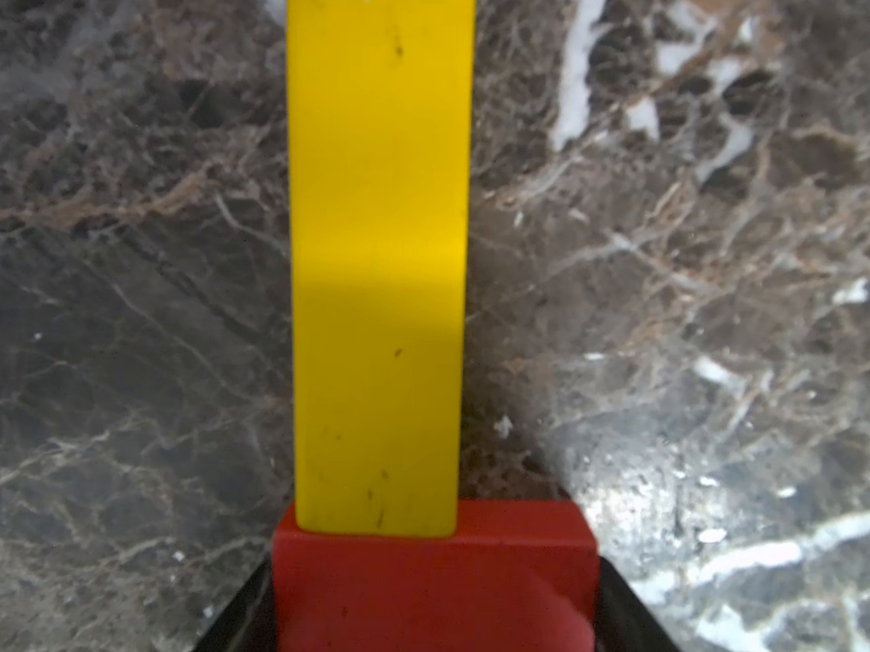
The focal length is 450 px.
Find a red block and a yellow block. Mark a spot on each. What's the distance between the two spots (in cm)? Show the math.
Red block: pixel (465, 609), depth ≈ 8.1 cm
Yellow block: pixel (377, 8), depth ≈ 6.8 cm
Difference in the image plane ≈ 9.5 cm
Depth difference = 8.1 − 6.8 = 1.3 cm
Distance = √(difference in the image plane² + depth difference²) = √(9.5² + 1.3²) = 9.6 cm
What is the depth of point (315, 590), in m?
0.082
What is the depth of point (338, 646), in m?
0.083
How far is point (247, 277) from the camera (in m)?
0.090
